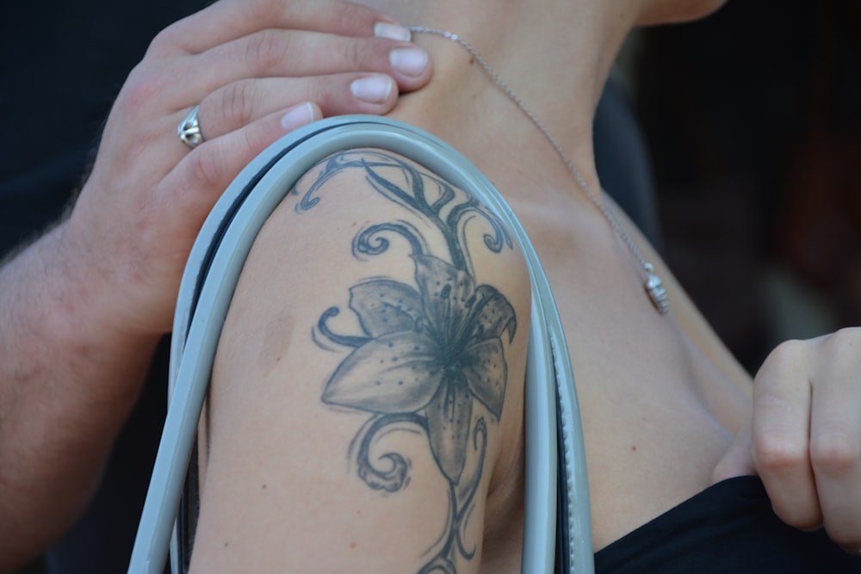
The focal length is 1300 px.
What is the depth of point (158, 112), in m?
0.521
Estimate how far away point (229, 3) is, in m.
0.525
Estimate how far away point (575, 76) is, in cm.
56.5
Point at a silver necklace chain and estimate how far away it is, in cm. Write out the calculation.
Pixel: (603, 206)
Edges: (420, 26), (668, 310)
Size in pixels = sqrt((668 - 420)^2 + (310 - 26)^2) = 377 px
True size: about 16.5 cm
Depth = focal length * true size / size in pixels = 1300 * 16.5 / 377 = 56.9 cm
